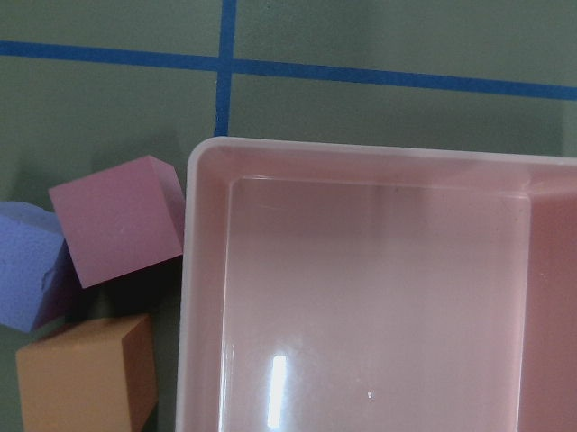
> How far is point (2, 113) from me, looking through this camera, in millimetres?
286
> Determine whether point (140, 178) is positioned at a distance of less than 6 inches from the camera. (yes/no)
No.
